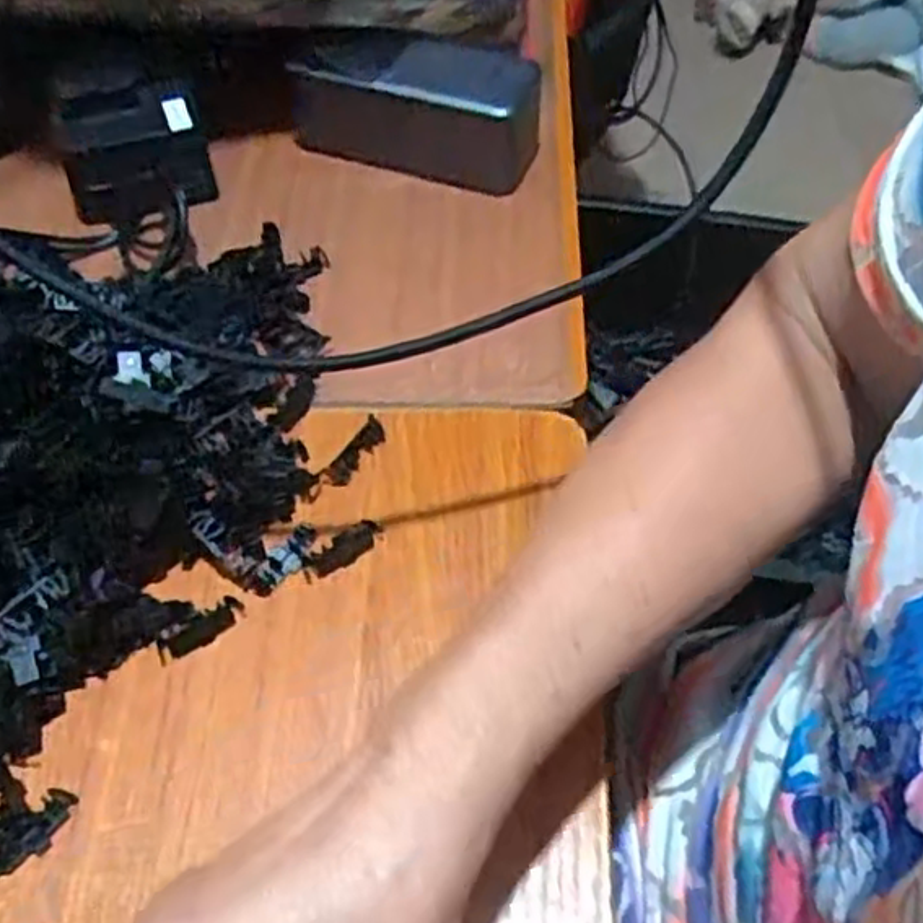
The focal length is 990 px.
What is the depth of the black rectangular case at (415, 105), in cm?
52.9
